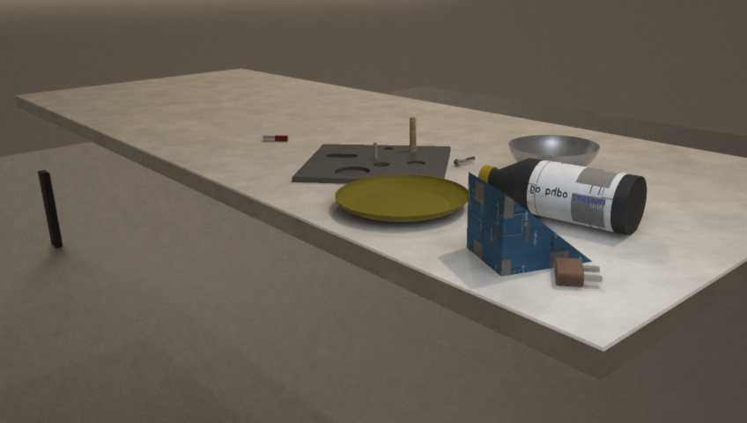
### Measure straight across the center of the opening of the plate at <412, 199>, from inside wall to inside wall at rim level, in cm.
16.6 cm.

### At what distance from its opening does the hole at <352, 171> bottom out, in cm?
0.5 cm.

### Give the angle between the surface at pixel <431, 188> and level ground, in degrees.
25 degrees.

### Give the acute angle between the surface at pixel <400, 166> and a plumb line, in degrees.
90 degrees.

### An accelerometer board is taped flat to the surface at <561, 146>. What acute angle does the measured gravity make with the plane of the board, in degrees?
33 degrees.

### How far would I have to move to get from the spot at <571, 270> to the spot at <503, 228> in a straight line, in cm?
7.4 cm.

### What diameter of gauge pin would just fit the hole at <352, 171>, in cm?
5.1 cm.

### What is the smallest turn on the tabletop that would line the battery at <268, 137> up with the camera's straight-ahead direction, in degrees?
83 degrees.

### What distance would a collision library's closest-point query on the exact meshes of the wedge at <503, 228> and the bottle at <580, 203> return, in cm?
3.3 cm.

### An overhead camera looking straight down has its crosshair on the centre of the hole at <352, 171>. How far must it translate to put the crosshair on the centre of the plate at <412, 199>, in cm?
15.6 cm.

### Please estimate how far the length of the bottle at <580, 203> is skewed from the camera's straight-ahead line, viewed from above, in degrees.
50 degrees.

